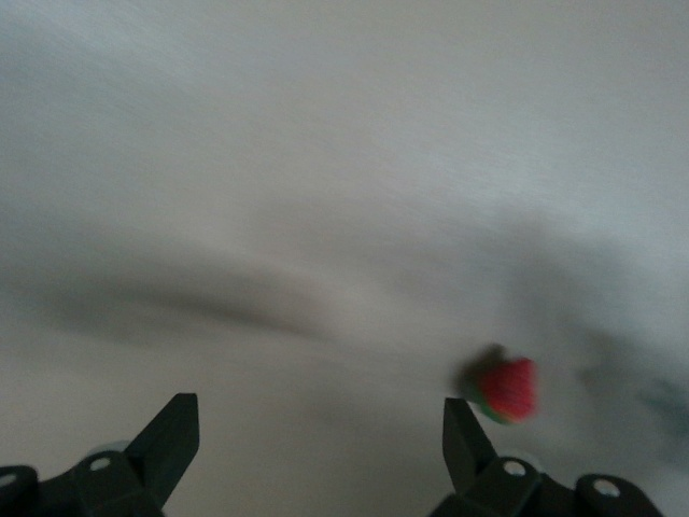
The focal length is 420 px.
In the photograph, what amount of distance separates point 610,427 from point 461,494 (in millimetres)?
241

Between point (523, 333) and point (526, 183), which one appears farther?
point (523, 333)

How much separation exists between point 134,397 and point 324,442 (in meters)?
0.11

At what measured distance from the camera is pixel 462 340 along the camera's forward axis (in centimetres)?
23.6

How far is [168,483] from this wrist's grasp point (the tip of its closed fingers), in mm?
59

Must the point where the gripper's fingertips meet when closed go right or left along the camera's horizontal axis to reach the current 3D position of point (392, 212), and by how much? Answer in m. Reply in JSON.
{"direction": "right", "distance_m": 0.033}

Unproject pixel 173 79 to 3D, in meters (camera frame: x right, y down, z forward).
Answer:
(-0.076, -0.080, 0.180)

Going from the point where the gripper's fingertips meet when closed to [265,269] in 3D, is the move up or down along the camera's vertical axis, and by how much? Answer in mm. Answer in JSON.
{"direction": "up", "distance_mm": 59}

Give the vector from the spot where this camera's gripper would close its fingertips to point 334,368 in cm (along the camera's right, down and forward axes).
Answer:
(0.3, -0.4, 6.5)

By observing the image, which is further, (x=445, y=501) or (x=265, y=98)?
(x=265, y=98)

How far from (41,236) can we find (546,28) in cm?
25.6

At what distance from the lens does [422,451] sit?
0.829 ft

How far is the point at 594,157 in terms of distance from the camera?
219 millimetres

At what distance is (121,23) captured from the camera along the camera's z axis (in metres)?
0.17

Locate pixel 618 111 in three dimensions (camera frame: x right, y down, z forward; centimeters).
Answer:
(14.0, -7.9, 21.4)

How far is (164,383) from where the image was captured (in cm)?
21.7

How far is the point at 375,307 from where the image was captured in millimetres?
223

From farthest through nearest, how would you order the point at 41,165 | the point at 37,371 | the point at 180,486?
the point at 180,486 > the point at 37,371 > the point at 41,165

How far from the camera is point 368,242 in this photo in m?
0.21

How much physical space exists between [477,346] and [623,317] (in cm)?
9.3

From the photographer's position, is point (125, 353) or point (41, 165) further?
point (125, 353)

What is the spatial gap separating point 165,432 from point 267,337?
96 mm

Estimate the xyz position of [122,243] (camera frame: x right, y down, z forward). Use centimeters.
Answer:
(-10.6, -0.9, 19.5)

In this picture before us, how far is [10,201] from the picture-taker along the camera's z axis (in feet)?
0.60

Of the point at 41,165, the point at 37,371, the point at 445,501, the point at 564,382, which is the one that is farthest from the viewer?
the point at 564,382

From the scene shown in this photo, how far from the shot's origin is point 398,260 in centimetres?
21.8

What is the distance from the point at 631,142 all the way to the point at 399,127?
0.417ft
